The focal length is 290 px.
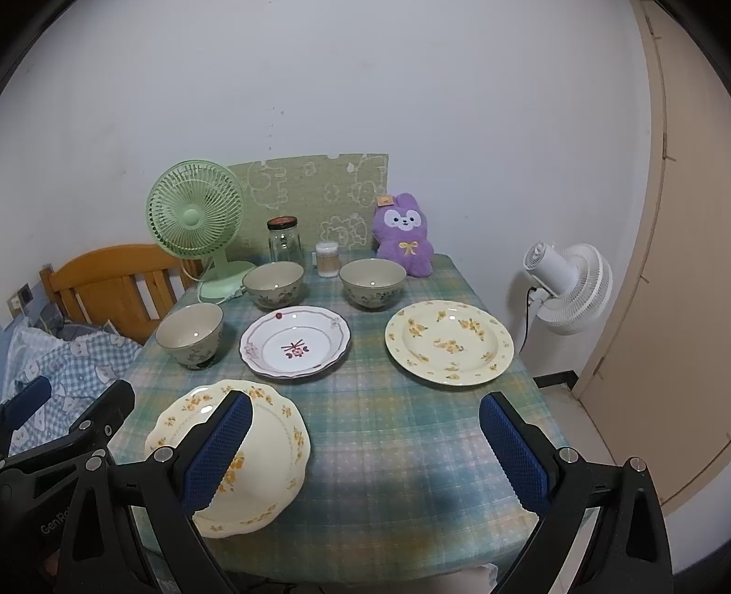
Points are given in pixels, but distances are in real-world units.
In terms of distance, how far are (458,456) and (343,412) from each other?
157 millimetres

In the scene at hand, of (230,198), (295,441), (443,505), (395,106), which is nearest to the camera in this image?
(443,505)

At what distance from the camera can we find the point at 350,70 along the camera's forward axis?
1.766 ft

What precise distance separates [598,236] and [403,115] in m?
0.836

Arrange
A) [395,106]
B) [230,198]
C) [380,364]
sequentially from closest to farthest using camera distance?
[380,364]
[230,198]
[395,106]

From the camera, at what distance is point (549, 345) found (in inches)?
42.18

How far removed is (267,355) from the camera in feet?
1.413

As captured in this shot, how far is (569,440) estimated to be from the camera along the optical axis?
92.8 cm

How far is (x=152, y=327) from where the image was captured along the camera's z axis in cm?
83.1

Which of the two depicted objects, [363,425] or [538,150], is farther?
[538,150]

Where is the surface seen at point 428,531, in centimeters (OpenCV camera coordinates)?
(6.3, 23.2, 20.8)

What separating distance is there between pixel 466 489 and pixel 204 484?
28.7 centimetres

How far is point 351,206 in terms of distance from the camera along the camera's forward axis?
2.392ft

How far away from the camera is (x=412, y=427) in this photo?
325 millimetres

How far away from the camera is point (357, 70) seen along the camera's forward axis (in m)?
0.538

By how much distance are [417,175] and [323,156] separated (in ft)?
0.807

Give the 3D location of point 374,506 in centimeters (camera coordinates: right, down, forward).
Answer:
(1.0, 21.5, 23.6)

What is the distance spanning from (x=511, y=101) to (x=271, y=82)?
0.635 m

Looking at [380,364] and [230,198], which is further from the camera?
[230,198]

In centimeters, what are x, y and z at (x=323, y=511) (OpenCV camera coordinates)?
(-4.3, 21.9, 23.1)

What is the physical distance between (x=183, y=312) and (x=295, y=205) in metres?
0.414

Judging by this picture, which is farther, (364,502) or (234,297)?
(234,297)

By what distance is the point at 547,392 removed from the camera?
3.895 ft
